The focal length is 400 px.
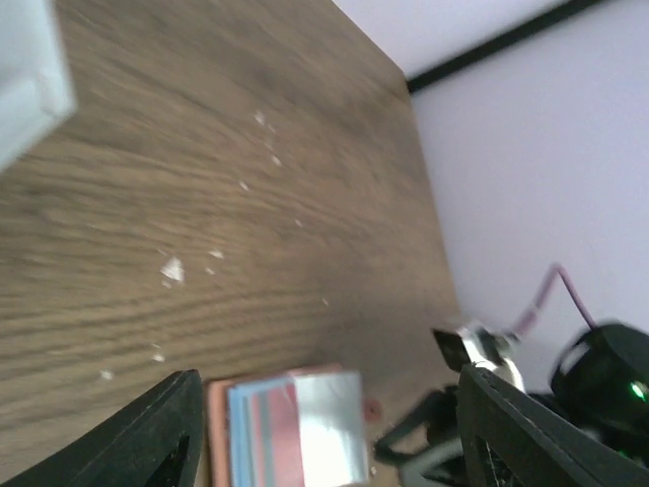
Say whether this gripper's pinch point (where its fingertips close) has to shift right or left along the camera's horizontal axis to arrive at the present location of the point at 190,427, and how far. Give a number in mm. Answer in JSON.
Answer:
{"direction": "left", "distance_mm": 31}

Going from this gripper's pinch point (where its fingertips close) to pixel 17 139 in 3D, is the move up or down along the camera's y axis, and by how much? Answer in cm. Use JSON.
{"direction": "up", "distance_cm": 8.5}

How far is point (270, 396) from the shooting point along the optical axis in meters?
0.300

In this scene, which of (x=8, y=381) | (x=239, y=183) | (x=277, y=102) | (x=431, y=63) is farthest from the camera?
(x=431, y=63)

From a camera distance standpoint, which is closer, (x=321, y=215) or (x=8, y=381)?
(x=8, y=381)

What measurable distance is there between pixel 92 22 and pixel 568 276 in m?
0.765

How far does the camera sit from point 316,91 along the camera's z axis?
1.681 ft

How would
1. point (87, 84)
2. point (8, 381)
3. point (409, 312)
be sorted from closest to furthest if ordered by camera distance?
1. point (8, 381)
2. point (87, 84)
3. point (409, 312)

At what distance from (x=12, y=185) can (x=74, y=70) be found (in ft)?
0.299

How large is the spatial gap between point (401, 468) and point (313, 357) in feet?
0.428

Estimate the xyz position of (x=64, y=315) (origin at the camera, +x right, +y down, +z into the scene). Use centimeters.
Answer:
(-14.2, 3.7, 21.1)

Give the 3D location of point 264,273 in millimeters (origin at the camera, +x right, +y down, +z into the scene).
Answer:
(-56, 23, 347)

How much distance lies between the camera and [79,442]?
0.061m

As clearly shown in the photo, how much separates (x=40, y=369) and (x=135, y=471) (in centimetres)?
17.5

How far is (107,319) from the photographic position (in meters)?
0.229

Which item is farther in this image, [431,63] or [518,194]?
[431,63]

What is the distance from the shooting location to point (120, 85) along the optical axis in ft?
0.902

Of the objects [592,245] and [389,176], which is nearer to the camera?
[389,176]

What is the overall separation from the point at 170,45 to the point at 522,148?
2.205 ft

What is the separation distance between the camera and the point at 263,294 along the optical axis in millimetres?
339

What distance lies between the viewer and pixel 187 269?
28.3 centimetres

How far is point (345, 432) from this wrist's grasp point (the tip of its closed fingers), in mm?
296

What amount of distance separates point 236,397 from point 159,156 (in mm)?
180

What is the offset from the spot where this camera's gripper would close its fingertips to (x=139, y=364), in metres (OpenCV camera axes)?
(-0.115, 0.036, 0.143)

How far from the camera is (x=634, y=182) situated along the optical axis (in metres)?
0.663

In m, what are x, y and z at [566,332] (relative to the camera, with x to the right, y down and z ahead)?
(0.425, 0.152, 0.704)

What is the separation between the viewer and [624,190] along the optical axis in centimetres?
67.0
